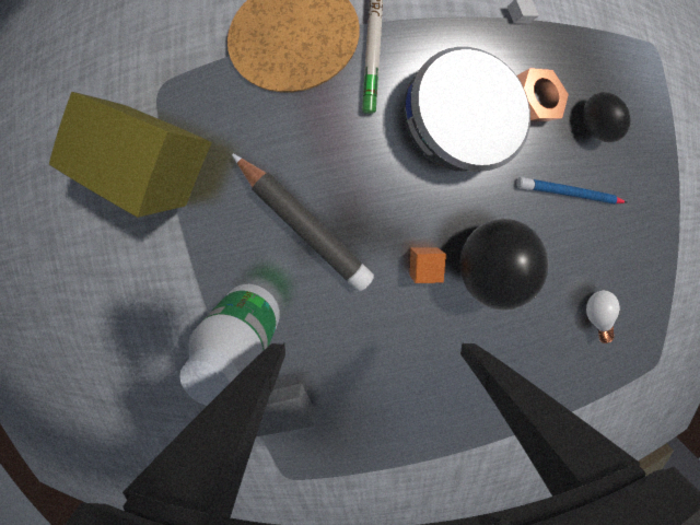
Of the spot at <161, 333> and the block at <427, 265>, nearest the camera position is the block at <427, 265>.
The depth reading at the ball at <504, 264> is 18 centimeters.
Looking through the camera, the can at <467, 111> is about 18 centimeters away.
